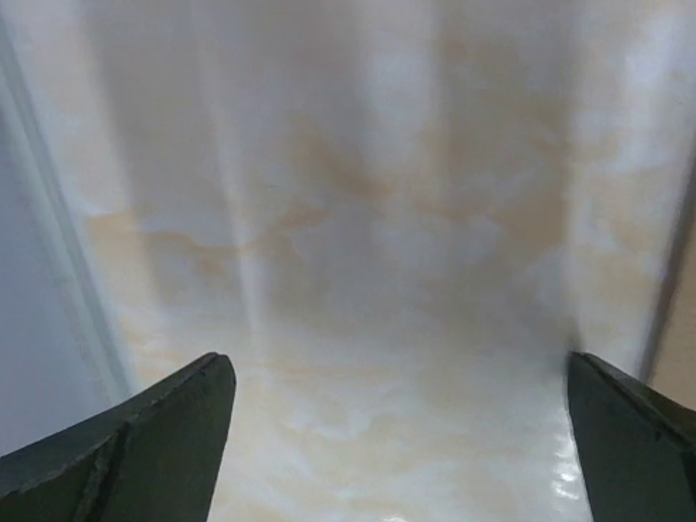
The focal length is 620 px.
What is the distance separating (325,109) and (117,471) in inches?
3.16

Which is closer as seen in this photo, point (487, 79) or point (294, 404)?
point (487, 79)

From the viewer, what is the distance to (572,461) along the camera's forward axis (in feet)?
0.516

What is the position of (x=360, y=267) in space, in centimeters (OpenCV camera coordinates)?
(0.3, 0.2, 14.8)

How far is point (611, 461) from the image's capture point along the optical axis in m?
0.114

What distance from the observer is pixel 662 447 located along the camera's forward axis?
91 mm

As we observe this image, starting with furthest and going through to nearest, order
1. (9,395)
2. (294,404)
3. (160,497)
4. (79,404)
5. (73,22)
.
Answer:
(79,404)
(9,395)
(294,404)
(73,22)
(160,497)

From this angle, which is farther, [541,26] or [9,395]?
[9,395]

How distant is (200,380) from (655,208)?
0.325 ft

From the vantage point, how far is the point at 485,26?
11.6cm

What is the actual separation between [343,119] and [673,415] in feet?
0.281

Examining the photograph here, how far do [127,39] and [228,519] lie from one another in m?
0.153

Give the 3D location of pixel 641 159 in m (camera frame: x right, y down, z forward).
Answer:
(0.058, -0.020, 0.118)

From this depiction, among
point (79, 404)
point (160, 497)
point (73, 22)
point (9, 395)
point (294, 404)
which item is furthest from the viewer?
point (79, 404)

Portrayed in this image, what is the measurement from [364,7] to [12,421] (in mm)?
193

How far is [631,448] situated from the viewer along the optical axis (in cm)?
10.5

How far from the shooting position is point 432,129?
0.418 ft

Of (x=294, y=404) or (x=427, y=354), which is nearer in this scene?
(x=427, y=354)

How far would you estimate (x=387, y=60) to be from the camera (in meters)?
0.124

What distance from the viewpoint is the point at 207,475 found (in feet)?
0.433

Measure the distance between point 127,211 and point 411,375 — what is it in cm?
8.3

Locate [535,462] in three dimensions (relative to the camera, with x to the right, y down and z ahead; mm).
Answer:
(51, 55, 161)

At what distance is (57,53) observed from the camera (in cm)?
14.3
